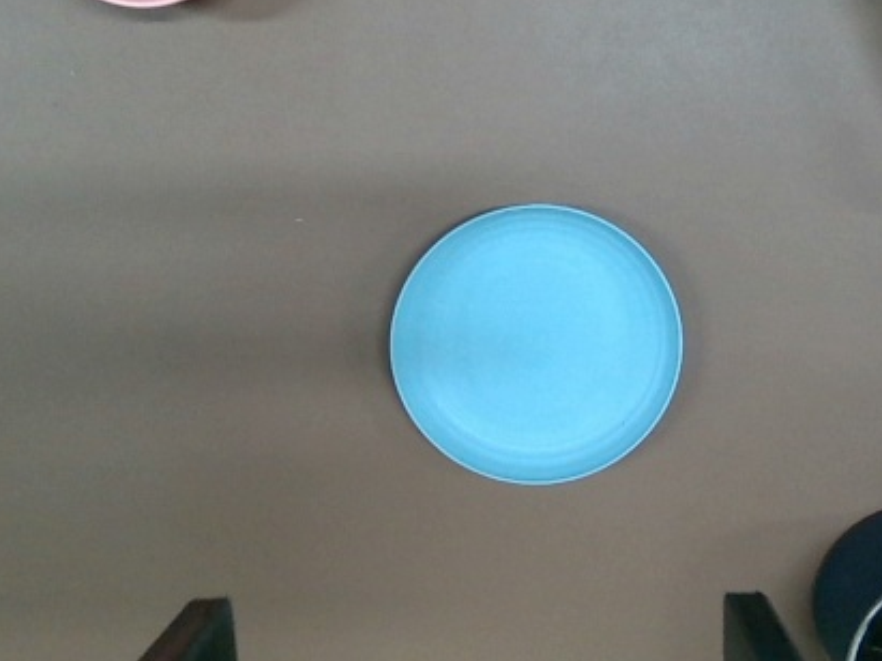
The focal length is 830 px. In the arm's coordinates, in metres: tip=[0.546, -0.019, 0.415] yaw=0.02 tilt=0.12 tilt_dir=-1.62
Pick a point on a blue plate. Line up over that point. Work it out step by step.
Blue plate: pixel (535, 338)
Where the gripper would land: (520, 246)
Error right in the picture ≈ 0.009 m
Error up in the picture ≈ -0.065 m
Picture right, in the arm's axes = (cos(yaw), sin(yaw)) = (cos(0.02), sin(0.02)) = (1.000, 0.020)
Picture up, in the arm's axes = (-sin(yaw), cos(yaw)) = (-0.020, 1.000)
Move = error right · picture right + error up · picture up = 0.009 · (1.000, 0.020) + (-0.065) · (-0.020, 1.000) = (0.010, -0.065) m
New position = tip + move = (0.546, -0.019) + (0.010, -0.065) = (0.556, -0.084) m
Length of the move = √(0.010² + (-0.065)²) = 0.066 m
Already lined up (within 0.02 m)? 0.066 ≥ 0.02, so no
